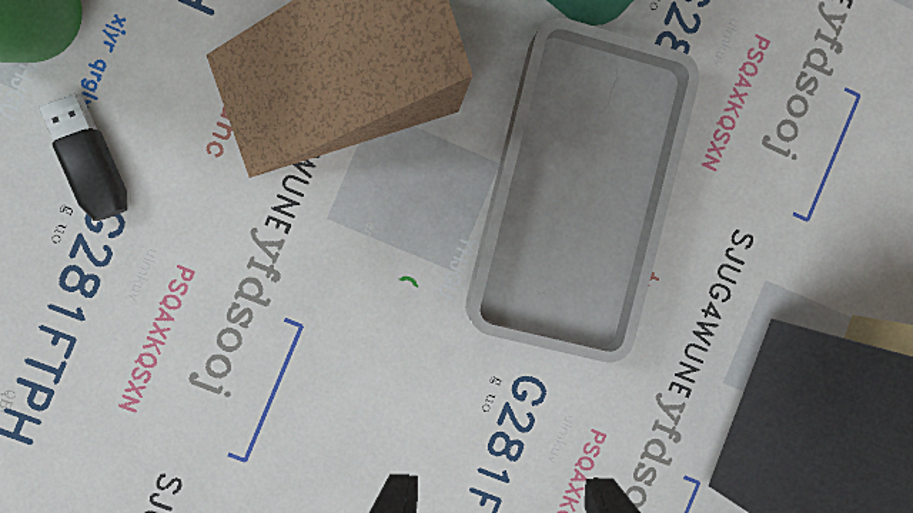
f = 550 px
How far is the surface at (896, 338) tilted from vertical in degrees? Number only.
0
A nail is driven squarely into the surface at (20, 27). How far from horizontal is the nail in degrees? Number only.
9
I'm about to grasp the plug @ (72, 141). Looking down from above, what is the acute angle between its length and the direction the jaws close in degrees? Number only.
67
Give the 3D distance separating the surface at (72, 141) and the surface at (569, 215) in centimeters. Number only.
16.2
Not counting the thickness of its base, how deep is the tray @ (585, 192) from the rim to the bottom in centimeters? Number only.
0.8
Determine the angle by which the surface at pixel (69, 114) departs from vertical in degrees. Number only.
90
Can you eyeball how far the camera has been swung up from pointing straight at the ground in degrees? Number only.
5
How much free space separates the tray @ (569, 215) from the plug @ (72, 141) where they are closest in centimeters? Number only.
11.5
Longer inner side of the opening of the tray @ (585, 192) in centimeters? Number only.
10.0
